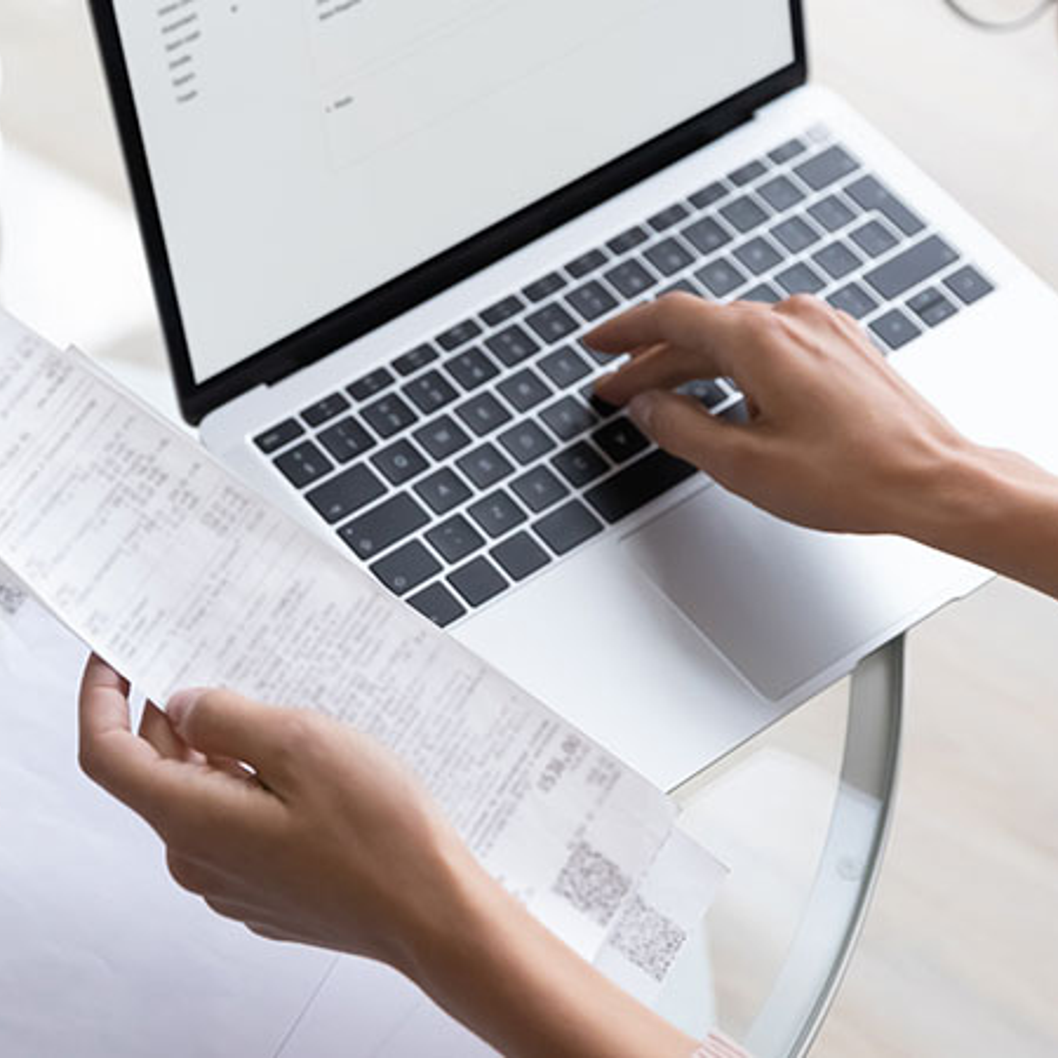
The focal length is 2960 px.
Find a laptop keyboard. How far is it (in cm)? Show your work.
Location: (530, 405)
Edges: (332, 525), (896, 201)
Span in the image = √((896 − 332)² + (525 − 201)²) = 650 px
Actual span ≈ 23.9 cm
Depth = focal length × actual span ÷ span in the image = 2960 × 23.9 ÷ 650 = 108.8 cm
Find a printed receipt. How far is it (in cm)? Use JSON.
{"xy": [276, 621], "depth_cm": 96.4}
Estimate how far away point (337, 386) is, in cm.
108.3
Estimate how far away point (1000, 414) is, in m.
1.113
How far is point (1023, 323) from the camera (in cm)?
113.5
